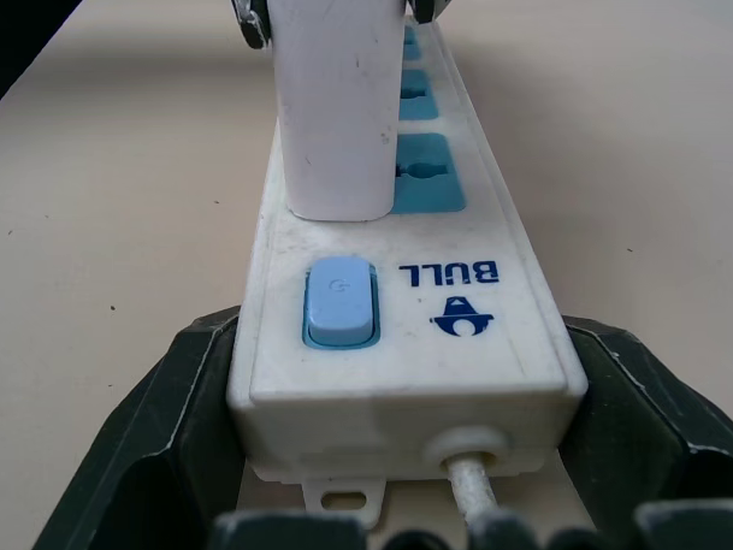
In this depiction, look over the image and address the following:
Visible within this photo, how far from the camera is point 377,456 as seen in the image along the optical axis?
7.9cm

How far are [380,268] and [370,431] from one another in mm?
29

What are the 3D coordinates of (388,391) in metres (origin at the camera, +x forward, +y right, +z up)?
(0.069, 0.003, -0.017)

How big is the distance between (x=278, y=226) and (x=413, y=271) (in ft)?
0.10

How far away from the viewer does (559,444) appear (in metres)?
0.08

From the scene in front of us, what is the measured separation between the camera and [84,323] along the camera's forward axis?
0.390ft

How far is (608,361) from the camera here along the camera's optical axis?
7.1cm

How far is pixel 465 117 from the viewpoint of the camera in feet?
0.43

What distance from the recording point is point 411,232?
0.09 metres

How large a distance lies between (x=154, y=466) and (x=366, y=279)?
0.137 ft

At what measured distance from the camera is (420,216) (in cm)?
9.7

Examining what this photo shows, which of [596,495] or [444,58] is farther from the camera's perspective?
[444,58]

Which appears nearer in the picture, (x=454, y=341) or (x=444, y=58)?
(x=454, y=341)

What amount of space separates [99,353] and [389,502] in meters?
0.08

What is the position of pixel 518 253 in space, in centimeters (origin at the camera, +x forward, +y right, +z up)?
(8.9, 2.8, 0.4)

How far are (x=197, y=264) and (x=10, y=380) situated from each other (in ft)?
0.17

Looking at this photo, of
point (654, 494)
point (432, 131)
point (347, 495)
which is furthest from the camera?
point (432, 131)

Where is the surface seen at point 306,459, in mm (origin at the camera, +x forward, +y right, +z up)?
(78, -10, -31)

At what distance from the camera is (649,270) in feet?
0.46

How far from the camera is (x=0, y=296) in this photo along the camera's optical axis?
12.4cm

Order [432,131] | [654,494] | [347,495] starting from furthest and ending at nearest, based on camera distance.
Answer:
[432,131]
[347,495]
[654,494]

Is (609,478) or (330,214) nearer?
(609,478)

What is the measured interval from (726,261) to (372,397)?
0.430ft
